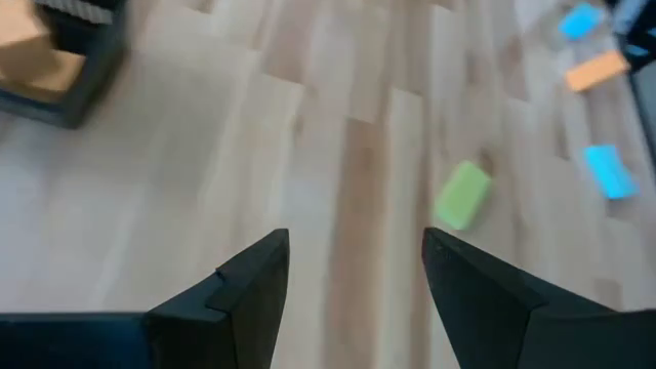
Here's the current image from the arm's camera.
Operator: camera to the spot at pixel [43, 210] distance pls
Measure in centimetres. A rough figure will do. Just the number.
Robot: 20
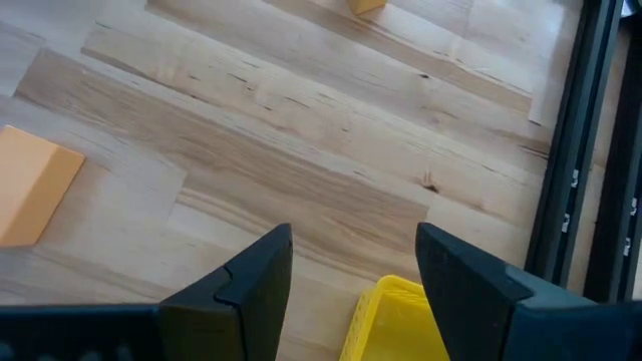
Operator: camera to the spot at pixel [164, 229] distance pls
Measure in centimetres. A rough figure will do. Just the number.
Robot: 21
